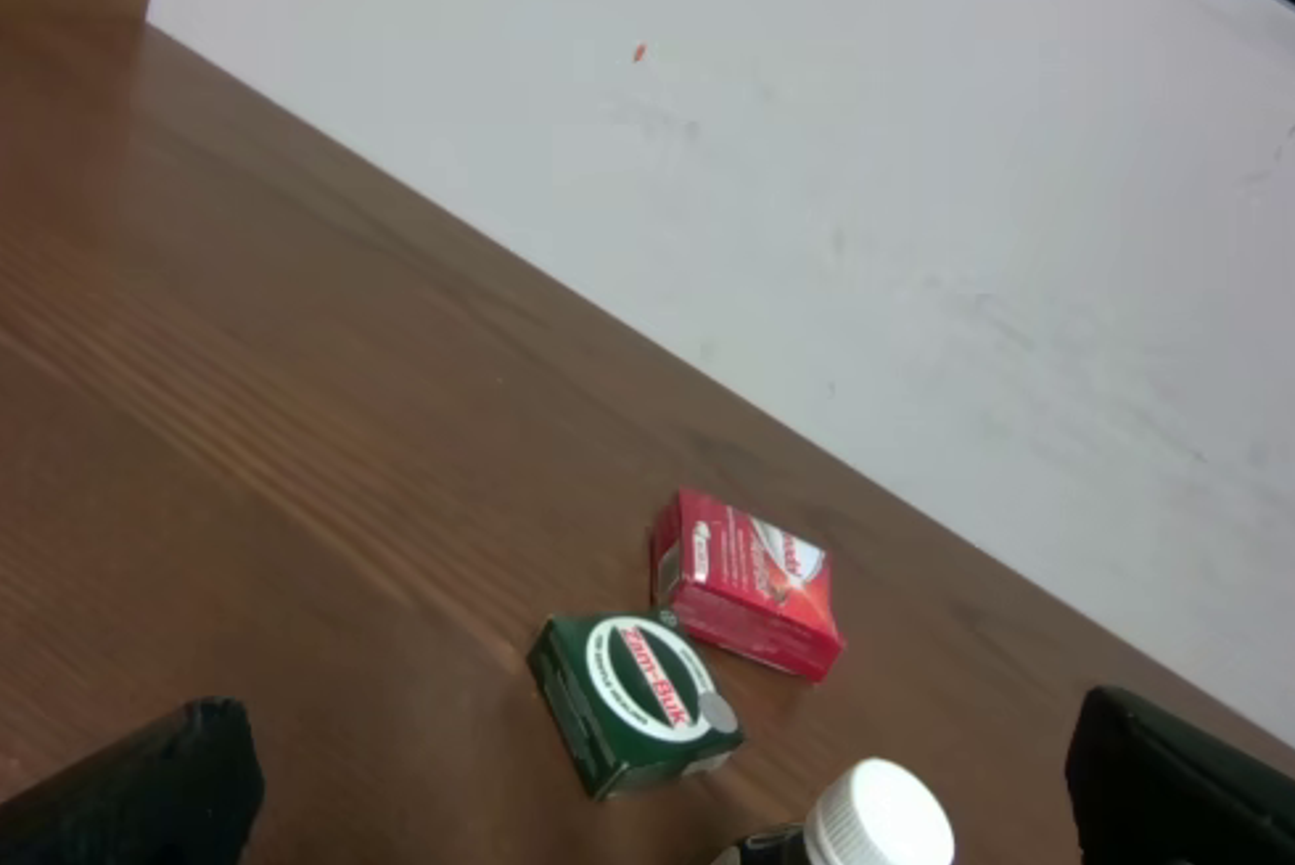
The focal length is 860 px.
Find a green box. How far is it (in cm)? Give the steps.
Location: (646, 720)
Edges: (599, 618), (673, 780)
Size in pixels = √((673 − 599)² + (780 − 618)²) = 178 px
Physical size ≈ 6.3 cm
Distance from the camera = focal length × physical size / size in pixels = 860 × 6.3 / 178 = 30.4 cm
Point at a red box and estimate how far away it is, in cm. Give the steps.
Location: (738, 575)
Edges: (654, 545), (837, 628)
Size in pixels = √((837 − 654)² + (628 − 545)²) = 201 px
Physical size ≈ 9.2 cm
Distance from the camera = focal length × physical size / size in pixels = 860 × 9.2 / 201 = 39.4 cm
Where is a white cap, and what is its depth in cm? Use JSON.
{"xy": [876, 831], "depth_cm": 19.2}
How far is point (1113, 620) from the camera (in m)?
0.630
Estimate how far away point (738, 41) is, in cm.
54.5
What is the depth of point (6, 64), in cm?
50.2
